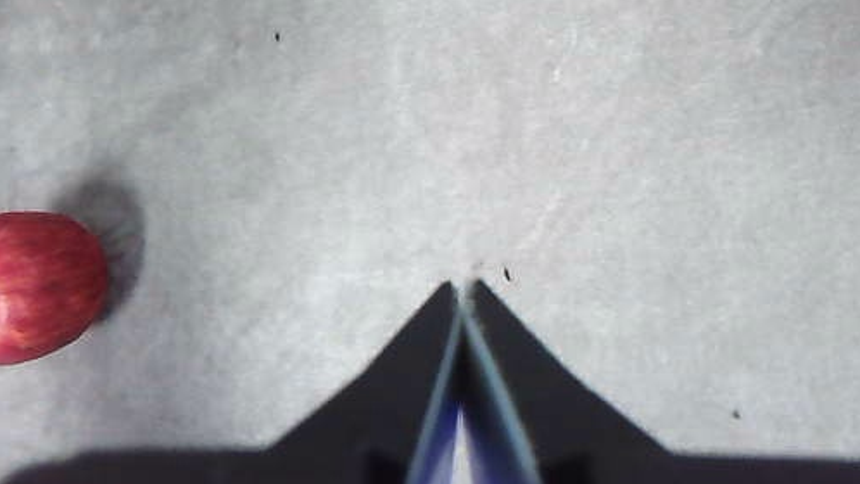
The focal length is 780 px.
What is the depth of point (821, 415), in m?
0.286
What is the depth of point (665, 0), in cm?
31.9
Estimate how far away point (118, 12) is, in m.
0.428
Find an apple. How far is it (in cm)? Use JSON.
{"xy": [16, 277], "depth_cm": 35.7}
